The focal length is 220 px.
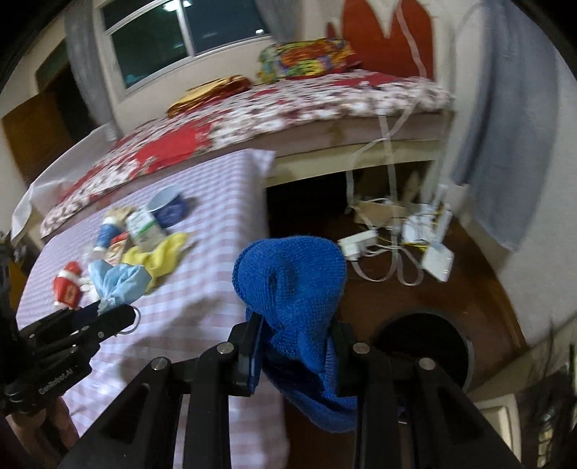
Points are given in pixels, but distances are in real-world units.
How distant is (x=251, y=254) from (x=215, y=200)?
0.336 m

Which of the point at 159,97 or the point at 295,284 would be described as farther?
the point at 159,97

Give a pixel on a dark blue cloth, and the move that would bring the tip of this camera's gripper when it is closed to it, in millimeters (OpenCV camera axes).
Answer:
(292, 299), offset (0, -16, -43)

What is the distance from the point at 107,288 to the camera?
0.137 meters

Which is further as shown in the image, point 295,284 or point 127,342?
point 127,342

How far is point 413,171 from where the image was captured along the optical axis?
77.8 cm

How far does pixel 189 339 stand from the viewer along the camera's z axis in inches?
8.54

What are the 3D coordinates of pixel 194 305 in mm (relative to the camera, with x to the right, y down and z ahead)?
(-119, 71, 247)

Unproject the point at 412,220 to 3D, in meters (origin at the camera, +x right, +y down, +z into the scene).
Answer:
(0.494, -0.110, 0.801)

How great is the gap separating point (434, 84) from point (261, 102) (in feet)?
2.034

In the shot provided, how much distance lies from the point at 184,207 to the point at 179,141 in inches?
12.87

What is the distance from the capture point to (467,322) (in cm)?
52.9

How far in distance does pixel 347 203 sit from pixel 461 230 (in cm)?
53.0

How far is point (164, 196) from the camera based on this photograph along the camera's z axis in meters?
0.395

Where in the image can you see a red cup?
(67, 289)

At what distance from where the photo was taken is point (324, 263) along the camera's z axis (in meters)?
0.091

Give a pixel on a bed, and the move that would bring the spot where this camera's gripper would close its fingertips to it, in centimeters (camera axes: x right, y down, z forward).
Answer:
(252, 119), offset (-10.6, -39.1, 40.2)

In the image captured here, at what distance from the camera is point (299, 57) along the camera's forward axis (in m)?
0.945

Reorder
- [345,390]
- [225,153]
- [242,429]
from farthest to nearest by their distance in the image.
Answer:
[225,153], [242,429], [345,390]

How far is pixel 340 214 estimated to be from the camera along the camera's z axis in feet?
3.081
